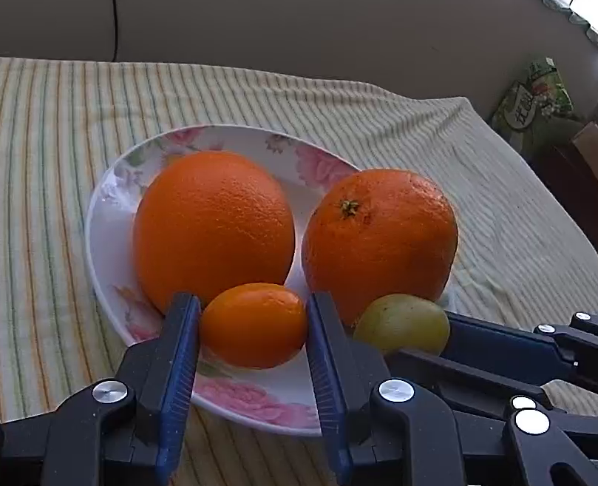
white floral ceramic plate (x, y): (107,214)
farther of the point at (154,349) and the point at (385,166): The point at (385,166).
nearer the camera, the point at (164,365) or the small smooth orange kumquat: The point at (164,365).
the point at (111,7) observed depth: 43.0 cm.
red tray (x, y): Can't see any red tray.
